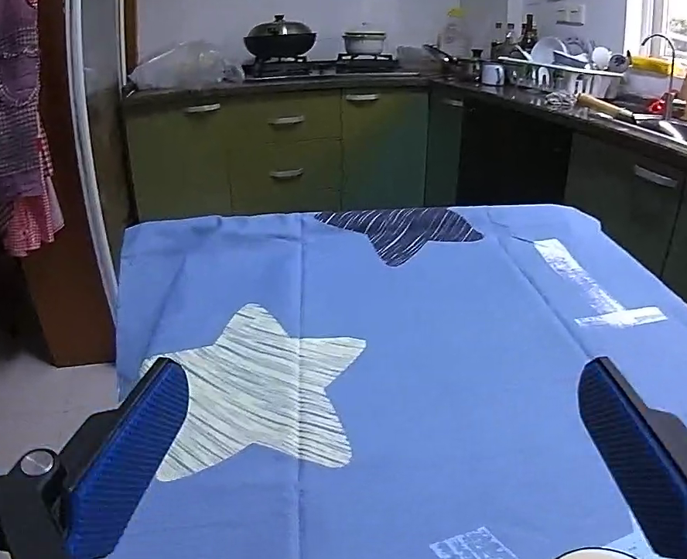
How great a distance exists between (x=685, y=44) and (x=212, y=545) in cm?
192.9

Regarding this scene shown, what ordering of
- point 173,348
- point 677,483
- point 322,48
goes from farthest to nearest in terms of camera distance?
point 322,48 > point 173,348 > point 677,483

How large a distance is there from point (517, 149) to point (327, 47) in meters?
1.251

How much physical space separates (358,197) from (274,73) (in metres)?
0.657

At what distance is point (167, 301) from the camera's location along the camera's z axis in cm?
51.6

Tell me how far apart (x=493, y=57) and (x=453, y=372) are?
184.4 centimetres

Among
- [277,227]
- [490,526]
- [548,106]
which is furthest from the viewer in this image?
[548,106]

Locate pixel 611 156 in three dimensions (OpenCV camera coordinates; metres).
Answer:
(0.688, -0.305, 1.056)

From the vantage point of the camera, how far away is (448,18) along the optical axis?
2.287 m

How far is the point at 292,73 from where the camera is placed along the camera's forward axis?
1.891m

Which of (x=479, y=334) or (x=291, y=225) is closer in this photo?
(x=479, y=334)

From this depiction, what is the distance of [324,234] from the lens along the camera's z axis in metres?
0.637

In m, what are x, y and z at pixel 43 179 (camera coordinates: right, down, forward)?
(-0.822, -0.247, 1.089)

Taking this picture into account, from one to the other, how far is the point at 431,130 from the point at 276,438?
1.834 meters

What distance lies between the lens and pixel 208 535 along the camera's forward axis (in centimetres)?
26.7

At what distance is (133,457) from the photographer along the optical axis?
0.290ft

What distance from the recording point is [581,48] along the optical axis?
1.615 metres

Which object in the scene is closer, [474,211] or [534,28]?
[474,211]

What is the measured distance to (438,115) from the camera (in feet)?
6.189

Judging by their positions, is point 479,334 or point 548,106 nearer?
point 479,334

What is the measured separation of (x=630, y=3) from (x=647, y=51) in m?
0.204

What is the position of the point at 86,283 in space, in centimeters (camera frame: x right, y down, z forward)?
(-80.4, 3.0, 133.4)

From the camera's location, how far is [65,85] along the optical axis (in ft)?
3.389
